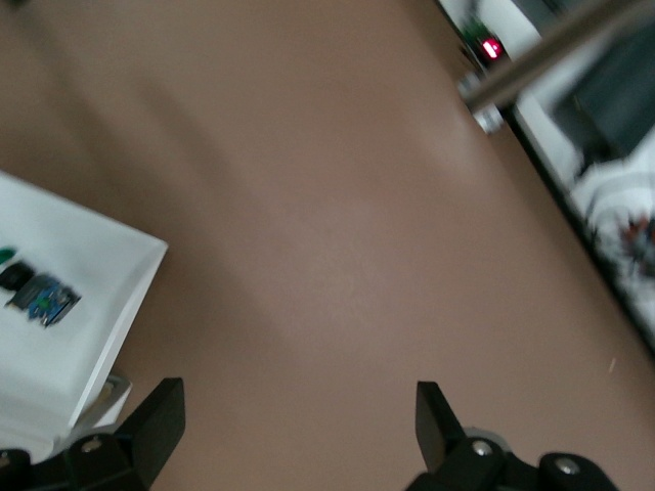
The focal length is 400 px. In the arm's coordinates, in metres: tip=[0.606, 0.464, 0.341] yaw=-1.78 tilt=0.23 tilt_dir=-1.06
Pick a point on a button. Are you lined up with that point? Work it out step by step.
Button: at (33, 291)
Spot straight below the gripper: (273, 303)
Error right in the picture: about -0.246 m
Error up in the picture: about 0.028 m
Picture right, in the arm's axes = (cos(yaw), sin(yaw)) = (cos(-1.78), sin(-1.78)) = (-0.208, -0.978)
Picture up, in the arm's axes = (-sin(yaw), cos(yaw)) = (0.978, -0.208)
Move = error right * picture right + error up * picture up = -0.246 * (-0.208, -0.978) + 0.028 * (0.978, -0.208) = (0.079, 0.235) m
Goal = tip + move = (0.606, 0.464) + (0.079, 0.235) = (0.685, 0.699) m
Distance to move = sqrt(0.079^2 + 0.235^2) = 0.248 m
Lined up (within 0.02 m)? 0.248 >= 0.02, so no
